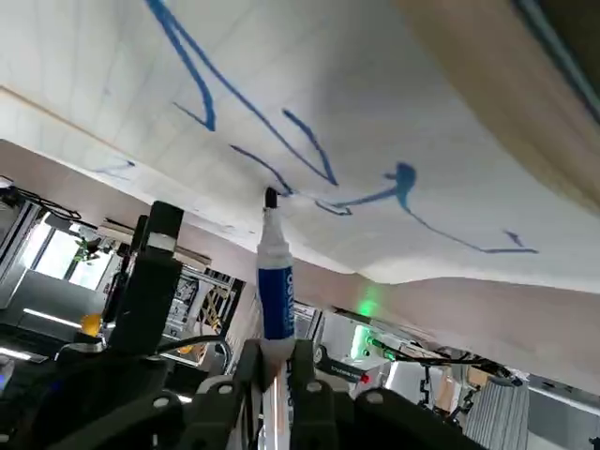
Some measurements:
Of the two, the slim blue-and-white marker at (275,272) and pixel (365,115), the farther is the slim blue-and-white marker at (275,272).
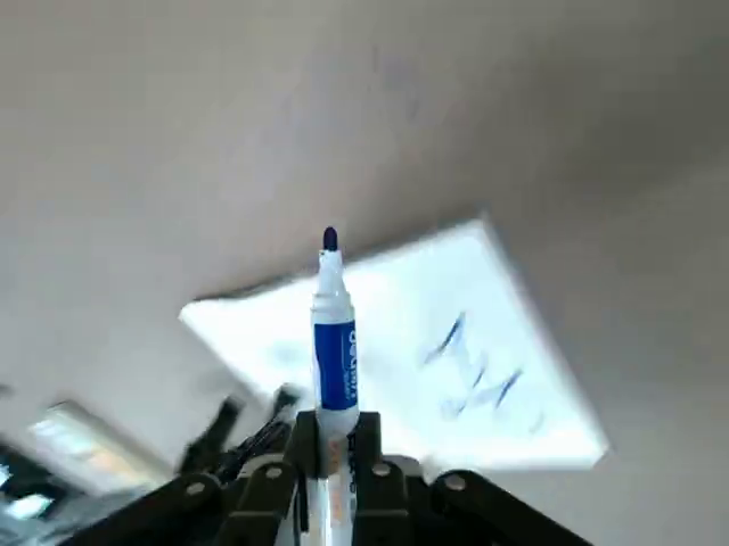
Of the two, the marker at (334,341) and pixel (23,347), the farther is pixel (23,347).
